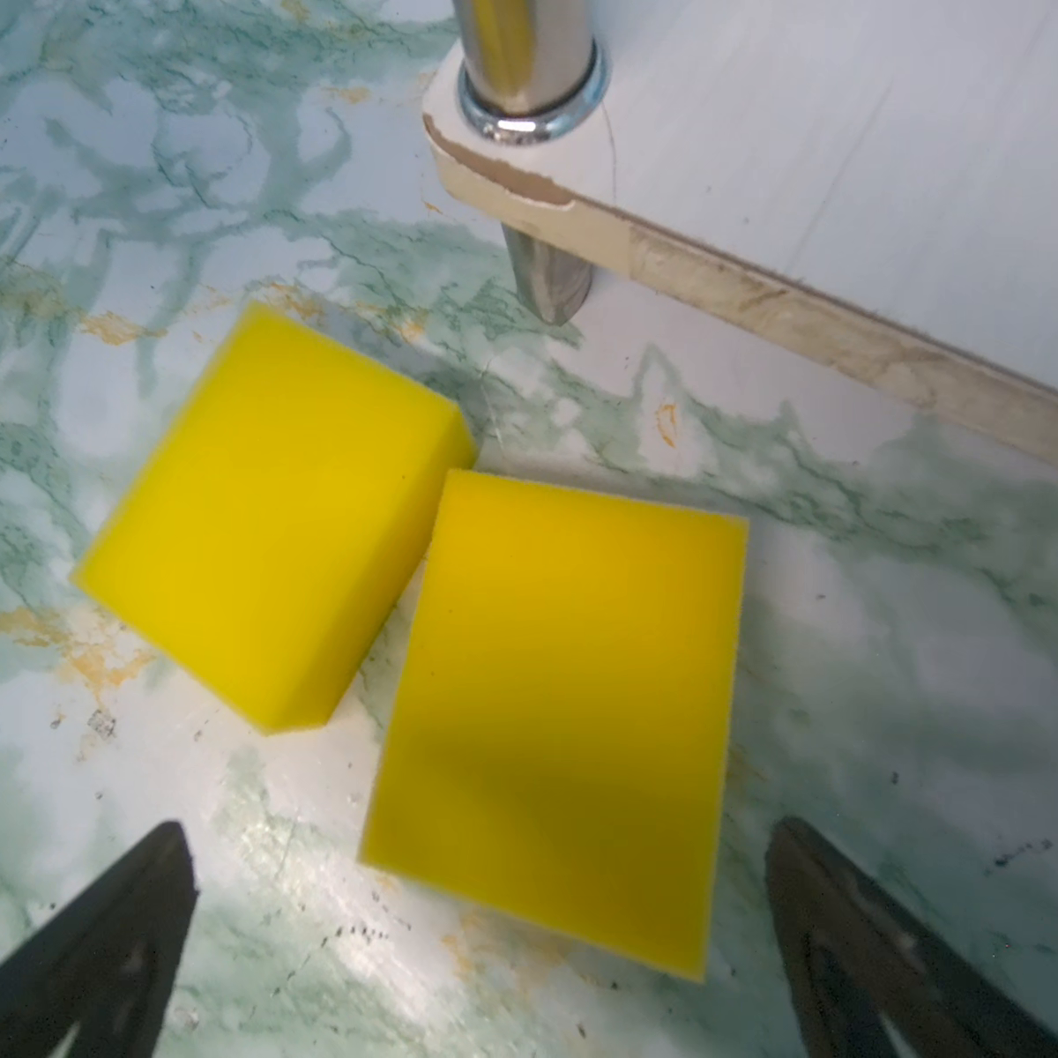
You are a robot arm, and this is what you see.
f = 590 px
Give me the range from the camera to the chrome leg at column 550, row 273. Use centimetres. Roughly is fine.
16 centimetres

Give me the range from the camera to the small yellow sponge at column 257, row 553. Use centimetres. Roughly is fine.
14 centimetres

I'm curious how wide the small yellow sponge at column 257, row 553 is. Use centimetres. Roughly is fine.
8 centimetres

